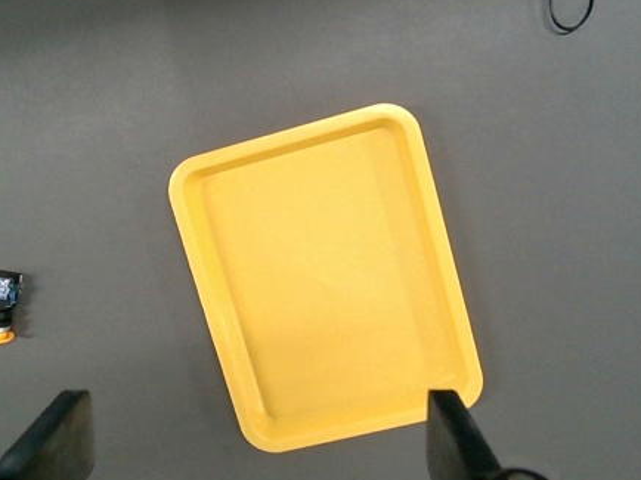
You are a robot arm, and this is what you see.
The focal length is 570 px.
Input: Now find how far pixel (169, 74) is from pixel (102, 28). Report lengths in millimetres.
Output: Around 88 millimetres
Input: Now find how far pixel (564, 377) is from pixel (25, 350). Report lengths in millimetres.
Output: Around 612 millimetres
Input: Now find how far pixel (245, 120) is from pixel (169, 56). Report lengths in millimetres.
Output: Around 107 millimetres
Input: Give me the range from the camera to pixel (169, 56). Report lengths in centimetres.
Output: Around 59.4 centimetres
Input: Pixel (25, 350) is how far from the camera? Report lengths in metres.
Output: Around 0.662 metres
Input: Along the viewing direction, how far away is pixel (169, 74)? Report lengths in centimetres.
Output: Around 59.7 centimetres
